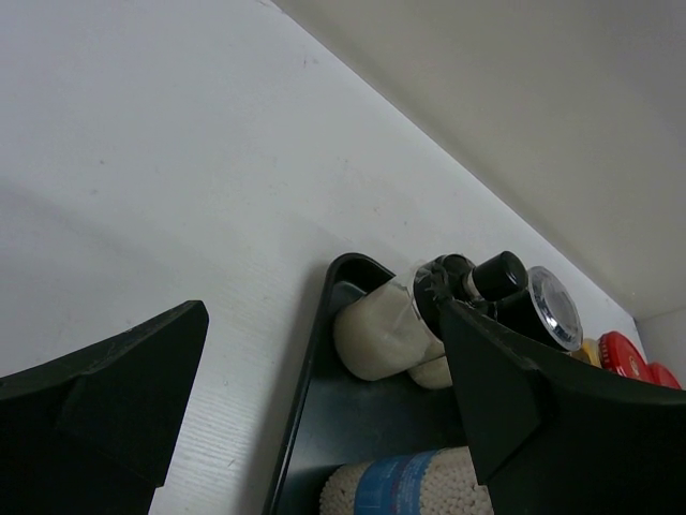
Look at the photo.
(1) Please determine whether the surface at 519,354 is closer to the camera than the surface at 173,117.
A. No
B. Yes
Solution: B.
(2) What's the range from the camera to the surface at 364,230?
A. 73.1 inches
B. 16.2 inches
C. 34.4 inches
Solution: B.
(3) Please compute the straight-line distance between the surface at 598,393 and the surface at 364,230.
A. 13.8 inches
B. 23.7 inches
Solution: A.
